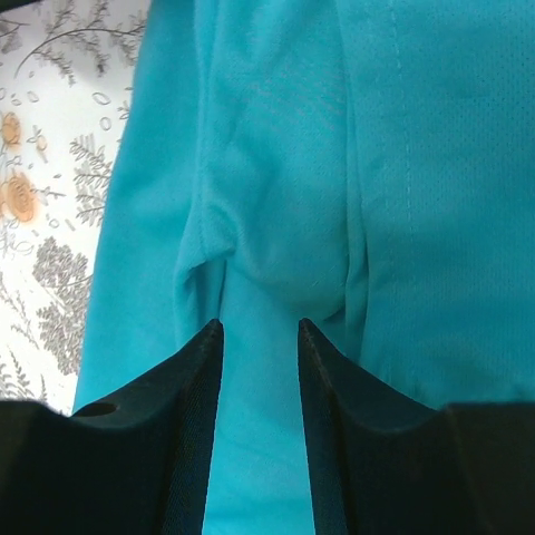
Query: Work out how far left or right the teal cloth located at <390, 172> is from the claw. A rough figure will do.
Result: Approximately 38 mm to the right.
Query: Say the depth of the teal cloth located at <390, 172>. A rough figure will do.
Result: It's 126 mm away.
